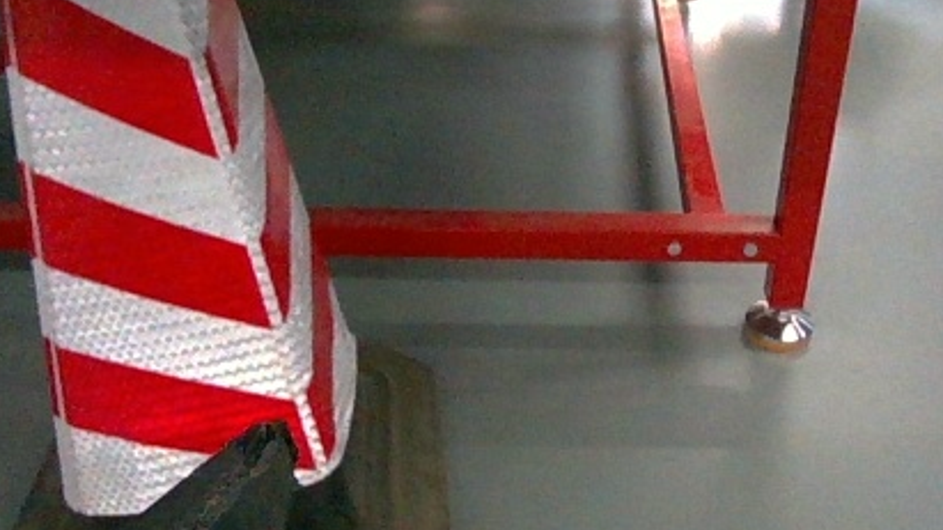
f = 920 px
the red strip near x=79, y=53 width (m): 0.054
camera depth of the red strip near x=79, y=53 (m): 0.570
